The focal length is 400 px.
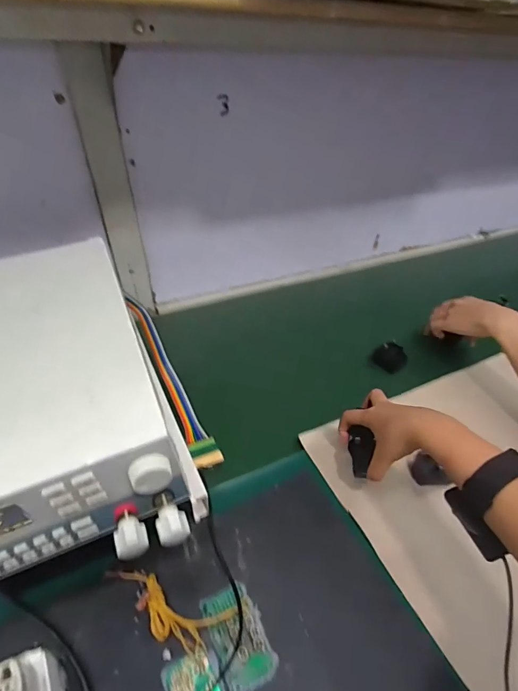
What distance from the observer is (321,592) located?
381 millimetres

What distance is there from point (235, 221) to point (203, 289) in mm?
150

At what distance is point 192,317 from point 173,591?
0.526 m

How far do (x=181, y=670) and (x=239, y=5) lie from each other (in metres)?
0.636

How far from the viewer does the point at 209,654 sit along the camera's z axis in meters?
0.343

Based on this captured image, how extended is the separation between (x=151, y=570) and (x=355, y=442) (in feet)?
0.865

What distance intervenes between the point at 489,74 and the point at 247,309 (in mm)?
894

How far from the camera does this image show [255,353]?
834 mm

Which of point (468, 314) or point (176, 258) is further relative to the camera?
point (176, 258)

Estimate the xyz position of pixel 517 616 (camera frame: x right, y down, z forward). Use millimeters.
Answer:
(250, 262, 347)

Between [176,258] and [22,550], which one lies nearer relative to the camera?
[22,550]

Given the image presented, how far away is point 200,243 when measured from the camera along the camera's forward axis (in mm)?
788

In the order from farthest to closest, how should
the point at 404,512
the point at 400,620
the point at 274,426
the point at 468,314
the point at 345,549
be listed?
the point at 274,426, the point at 468,314, the point at 404,512, the point at 345,549, the point at 400,620

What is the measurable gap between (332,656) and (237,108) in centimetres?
73.2

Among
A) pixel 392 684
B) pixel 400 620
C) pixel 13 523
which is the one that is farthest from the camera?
pixel 400 620

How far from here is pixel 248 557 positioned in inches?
16.26

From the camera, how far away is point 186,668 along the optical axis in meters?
0.338

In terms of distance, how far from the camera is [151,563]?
41.0 cm

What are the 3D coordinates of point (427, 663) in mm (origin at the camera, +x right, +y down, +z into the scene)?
(155, 292, 333)

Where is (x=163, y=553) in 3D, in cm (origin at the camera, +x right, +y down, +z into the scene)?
(-10.1, 22.3, 41.9)

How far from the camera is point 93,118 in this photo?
1.950 ft

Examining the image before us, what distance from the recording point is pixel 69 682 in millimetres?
334

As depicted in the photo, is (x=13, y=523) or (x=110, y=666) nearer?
(x=13, y=523)
